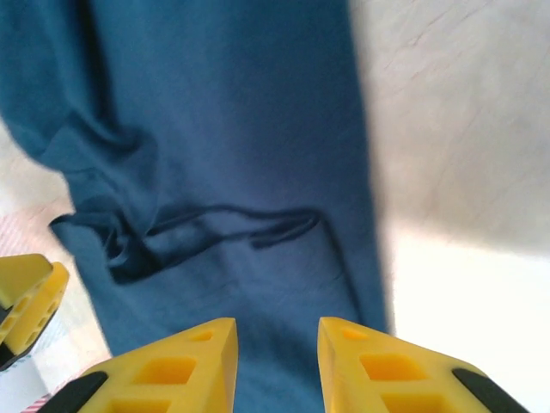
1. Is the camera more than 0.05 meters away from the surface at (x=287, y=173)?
yes
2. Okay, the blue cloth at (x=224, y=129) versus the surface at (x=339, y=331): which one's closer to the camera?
The surface at (x=339, y=331) is closer.
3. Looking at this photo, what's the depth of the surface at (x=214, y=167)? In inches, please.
Maybe 4.8 inches.
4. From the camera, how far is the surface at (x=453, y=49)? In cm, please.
Maybe 8.2 centimeters.
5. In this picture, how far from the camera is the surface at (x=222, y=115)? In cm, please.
About 11.1 centimeters from the camera.
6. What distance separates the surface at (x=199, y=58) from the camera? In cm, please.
It's roughly 10.8 centimeters from the lens.
